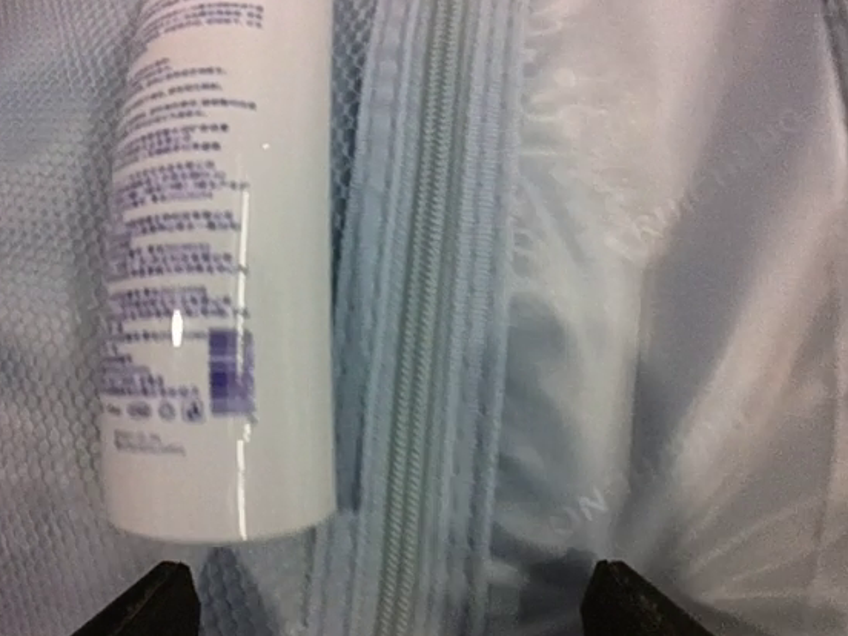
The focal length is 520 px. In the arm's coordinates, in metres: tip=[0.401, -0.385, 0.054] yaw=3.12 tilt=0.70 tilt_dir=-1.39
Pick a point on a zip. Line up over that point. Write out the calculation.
Zip: at (426, 355)
Going straight down, the gripper lands at: (391, 596)
Error right in the picture ≈ 0.007 m
Error up in the picture ≈ 0.047 m
Picture right, in the arm's axes = (cos(yaw), sin(yaw)) = (cos(3.12), sin(3.12)) = (-1.000, 0.022)
Picture up, in the arm's axes = (-sin(yaw), cos(yaw)) = (-0.022, -1.000)
Move = error right · picture right + error up · picture up = 0.007 · (-1.000, 0.022) + 0.047 · (-0.022, -1.000) = (-0.008, -0.047) m
Target = tip + move = (0.401, -0.385) + (-0.008, -0.047) = (0.393, -0.432) m
Distance to move = √((-0.008)² + (-0.047)²) = 0.048 m
Lined up to begin with (within 0.02 m)? 0.048 ≥ 0.02, so no
